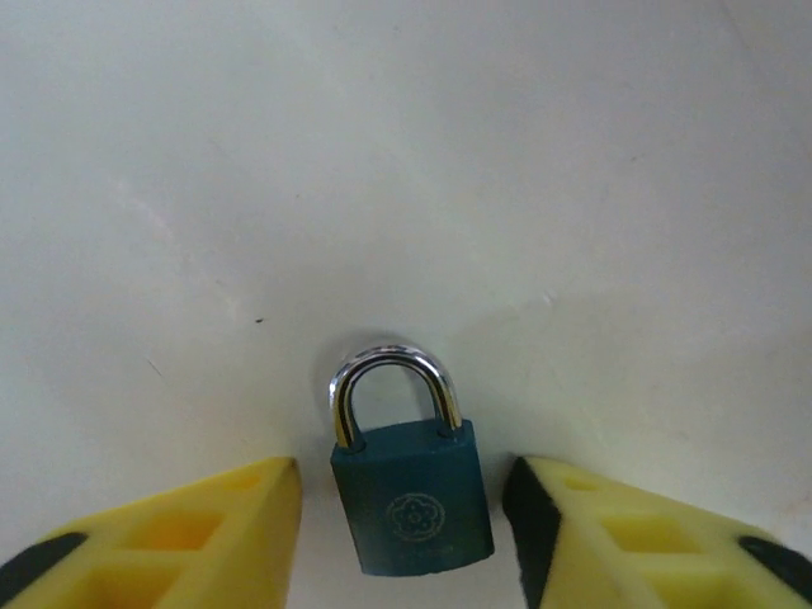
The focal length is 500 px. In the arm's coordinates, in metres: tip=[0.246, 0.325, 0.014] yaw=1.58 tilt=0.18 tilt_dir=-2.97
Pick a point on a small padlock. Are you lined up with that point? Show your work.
Small padlock: pixel (412, 514)
Going straight down, the gripper lands at: (410, 482)
Offset right in the image ≈ 0.000 m
Offset up in the image ≈ 0.001 m
Image right, in the arm's axes = (cos(yaw), sin(yaw)) = (cos(1.58), sin(1.58)) = (-0.009, 1.000)
Image up, in the arm's axes = (-sin(yaw), cos(yaw)) = (-1.000, -0.009)
Move = offset right × image right + offset up × image up = 0.000 × (-0.009, 1.000) + 0.001 × (-1.000, -0.009) = (-0.001, 0.000) m
Target = tip + move = (0.246, 0.325) + (-0.001, 0.000) = (0.245, 0.325) m
Length of the move = √((-0.001)² + 0.000²) = 0.001 m
Lined up (within 0.02 m)? 0.001 < 0.02, so yes
